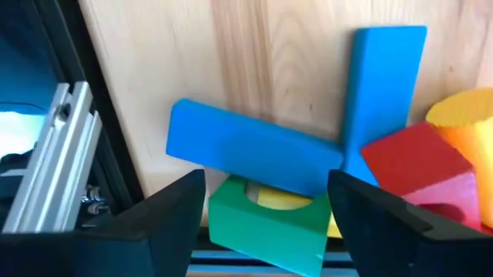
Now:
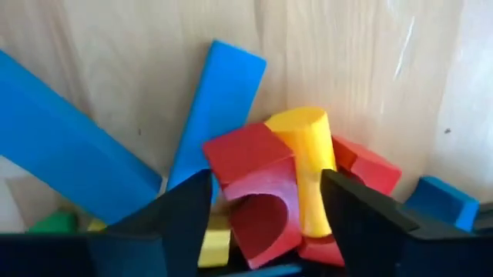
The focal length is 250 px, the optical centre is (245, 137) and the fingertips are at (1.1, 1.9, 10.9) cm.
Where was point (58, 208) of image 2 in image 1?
[229, 177]
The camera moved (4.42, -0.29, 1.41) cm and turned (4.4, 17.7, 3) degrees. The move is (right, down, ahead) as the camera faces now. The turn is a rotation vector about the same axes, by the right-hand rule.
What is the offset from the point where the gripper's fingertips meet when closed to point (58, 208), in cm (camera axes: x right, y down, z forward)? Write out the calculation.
Same point in image 1: (229, 177)
Lens distortion: small
With the camera's turn undone = (229, 177) rotated by (-4.4, -17.7, -3) degrees = (149, 204)
Shift in x = 149 - 58 = 91 px
Pixels from centre = 149 - 245 = -96 px
Depth = (focal length · move right - pixels from centre · move ahead) / shift = (250 · 4.42 - (-96) · 1.41) / 91 = (1105 - (-135.36)) / 91 = 1240.36 / 91 = 13.6 cm
Right of the camera = (x - centre x) · depth / focal length = (58 - 245) · 13.6 / 250 = -10.2 cm
Down from the camera = (y - centre y) · depth / focal length = (208 - 137) · 13.6 / 250 = 3.9 cm
Offset = (right, down, depth) - fingertips = (-10.2, 3.9, 13.6) - (1.1, 1.9, 10.9) = (-11.3, 2.0, 2.7) cm
Is that point where the fingertips would close? no
